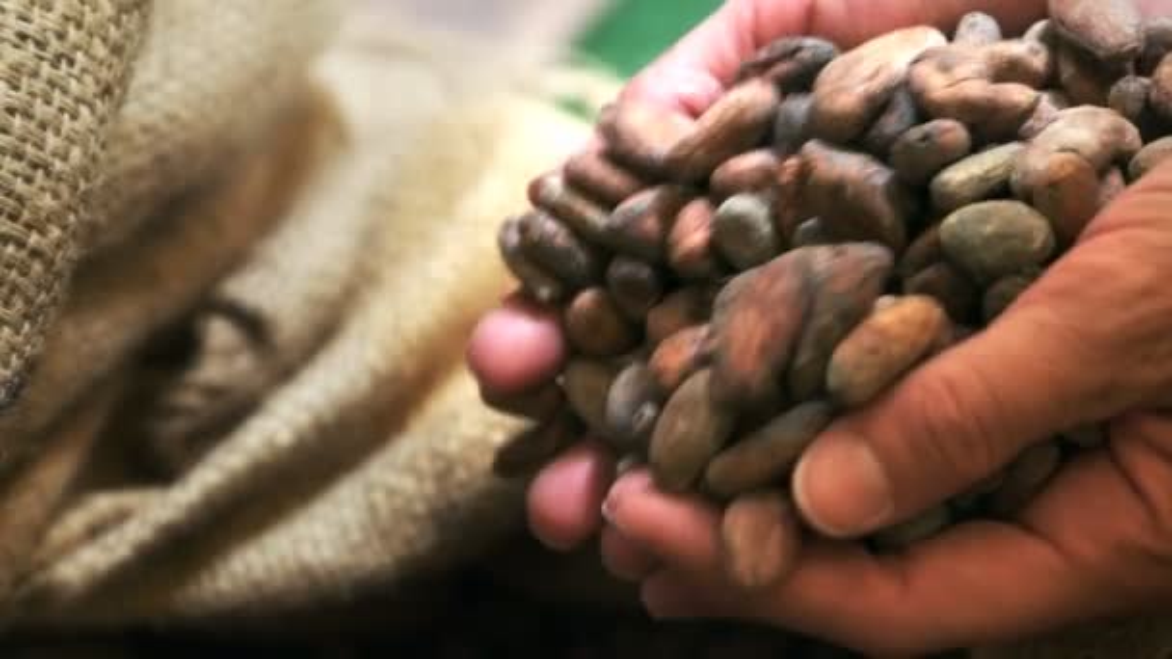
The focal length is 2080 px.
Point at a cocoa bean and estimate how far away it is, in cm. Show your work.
Pixel: (835, 307)
Edges: (795, 397), (864, 243)
Size in pixels = √((864 - 795)² + (397 - 243)²) = 169 px
Real size ≈ 2.5 cm
Distance = focal length × real size / size in pixels = 2080 × 2.5 / 169 = 30.8 cm
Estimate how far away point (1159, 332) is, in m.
0.296
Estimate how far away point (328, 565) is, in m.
0.427
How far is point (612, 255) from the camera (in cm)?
35.2
